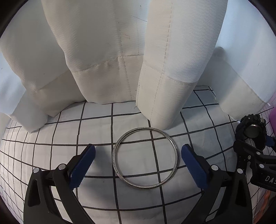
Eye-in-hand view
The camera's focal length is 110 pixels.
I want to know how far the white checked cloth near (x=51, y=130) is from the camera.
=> 0.126 meters
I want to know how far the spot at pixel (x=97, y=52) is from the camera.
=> 0.083 meters
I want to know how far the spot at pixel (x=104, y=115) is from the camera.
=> 0.141 meters
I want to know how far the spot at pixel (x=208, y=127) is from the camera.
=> 0.128 meters
